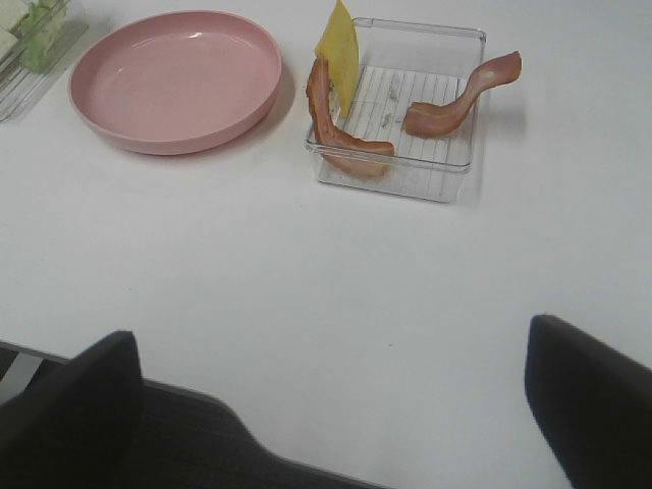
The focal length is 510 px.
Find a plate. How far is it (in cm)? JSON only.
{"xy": [177, 82], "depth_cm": 51.7}
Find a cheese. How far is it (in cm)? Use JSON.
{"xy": [338, 45], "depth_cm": 45.2}
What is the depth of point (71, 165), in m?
0.459
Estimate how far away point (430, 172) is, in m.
0.395
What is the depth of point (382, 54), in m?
0.531
